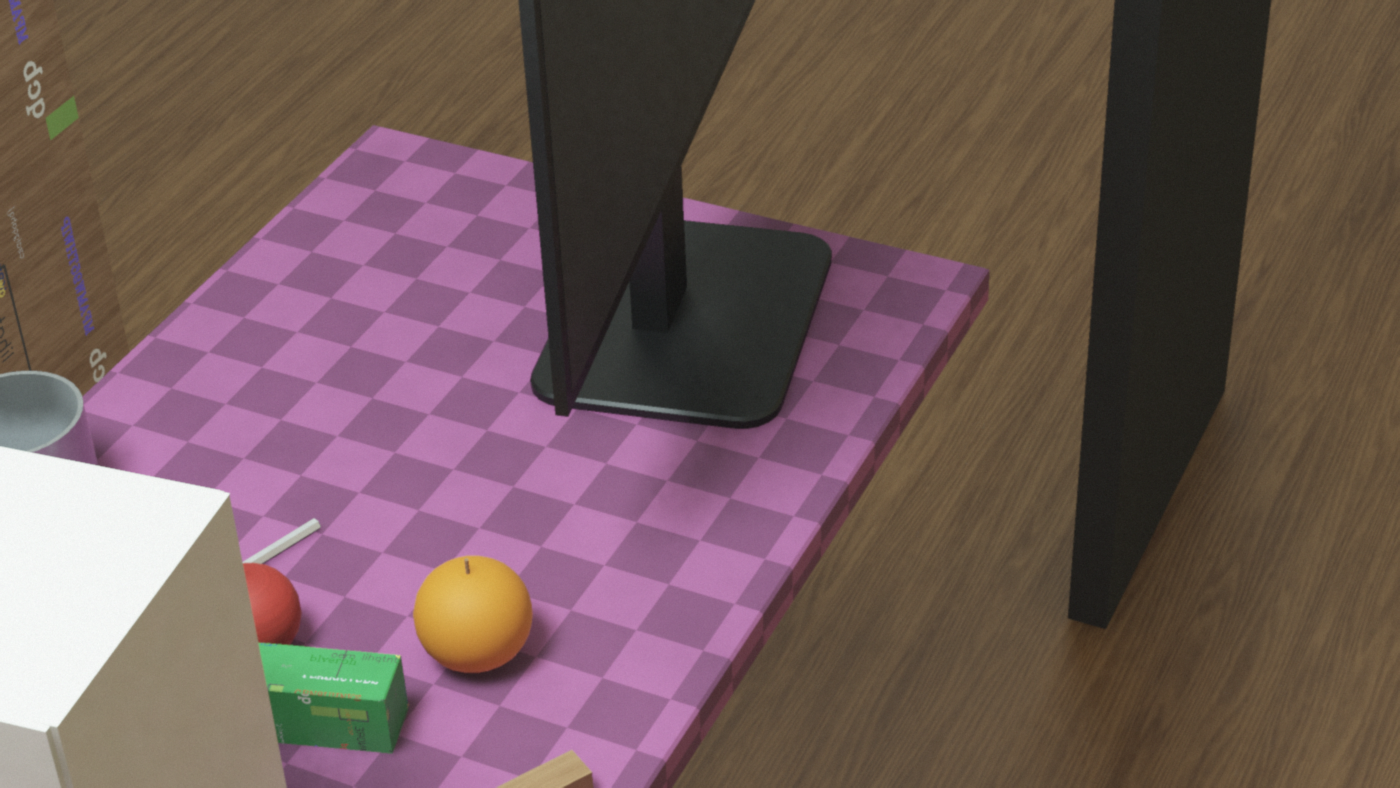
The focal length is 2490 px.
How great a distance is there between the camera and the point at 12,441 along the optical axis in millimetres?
1588

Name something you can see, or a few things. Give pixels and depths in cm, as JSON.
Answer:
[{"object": "monitor", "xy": [621, 184], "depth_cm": 147.4}]

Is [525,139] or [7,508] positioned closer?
[7,508]

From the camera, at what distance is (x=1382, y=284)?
3.222 m

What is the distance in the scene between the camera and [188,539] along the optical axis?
111.9cm

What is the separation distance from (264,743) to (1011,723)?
1.507 meters

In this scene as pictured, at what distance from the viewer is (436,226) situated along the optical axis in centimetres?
181.8

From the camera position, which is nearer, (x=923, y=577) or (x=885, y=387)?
(x=885, y=387)

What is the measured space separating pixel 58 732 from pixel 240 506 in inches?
21.60

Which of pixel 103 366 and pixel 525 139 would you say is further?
pixel 525 139

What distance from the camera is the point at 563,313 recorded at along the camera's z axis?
1.383m

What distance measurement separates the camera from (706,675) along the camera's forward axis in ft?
4.721

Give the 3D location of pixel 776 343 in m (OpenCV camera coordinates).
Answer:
(0.051, -0.034, 1.674)

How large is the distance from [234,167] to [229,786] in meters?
2.439

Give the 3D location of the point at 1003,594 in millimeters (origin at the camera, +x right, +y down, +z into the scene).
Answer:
(338, 223, 2781)

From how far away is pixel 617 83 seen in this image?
4.716 ft

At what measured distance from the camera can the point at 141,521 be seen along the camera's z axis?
1130 mm

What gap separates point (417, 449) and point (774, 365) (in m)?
0.242
